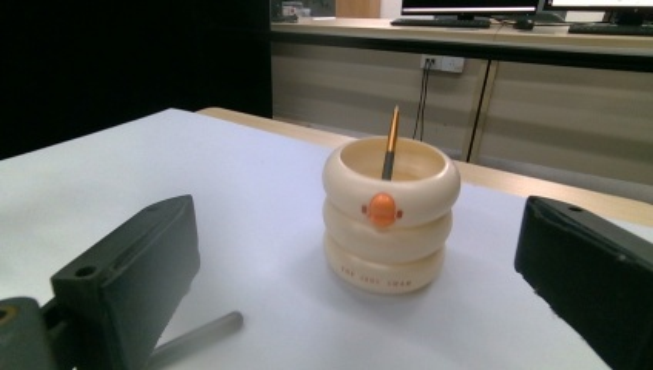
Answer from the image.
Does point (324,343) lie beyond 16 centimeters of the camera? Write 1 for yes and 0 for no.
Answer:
1
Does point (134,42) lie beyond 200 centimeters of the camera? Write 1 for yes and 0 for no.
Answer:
0
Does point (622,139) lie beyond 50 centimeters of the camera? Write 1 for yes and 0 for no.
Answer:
1
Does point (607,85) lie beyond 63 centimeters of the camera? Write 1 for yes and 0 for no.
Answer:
1
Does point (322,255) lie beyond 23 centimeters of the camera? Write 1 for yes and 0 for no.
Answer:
1
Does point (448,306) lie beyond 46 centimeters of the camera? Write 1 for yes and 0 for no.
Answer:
0
